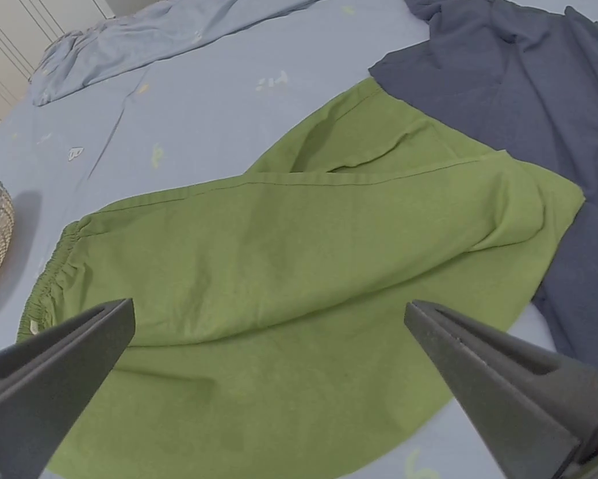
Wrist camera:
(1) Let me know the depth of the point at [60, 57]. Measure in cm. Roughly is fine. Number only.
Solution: 71
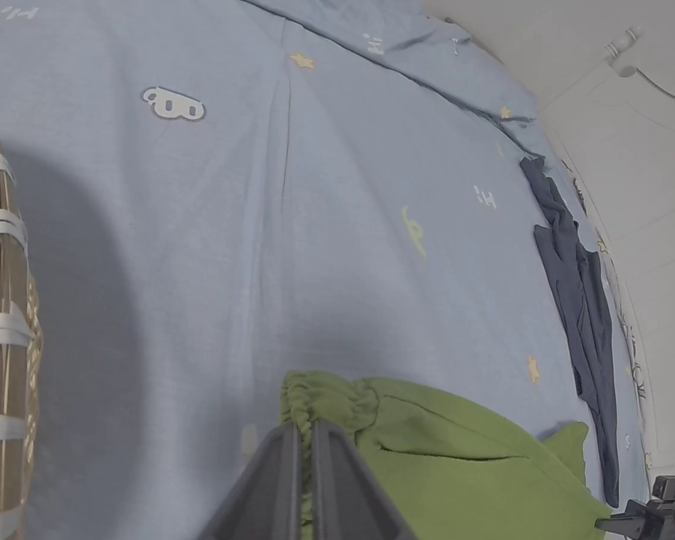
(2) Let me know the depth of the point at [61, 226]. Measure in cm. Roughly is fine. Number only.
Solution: 13
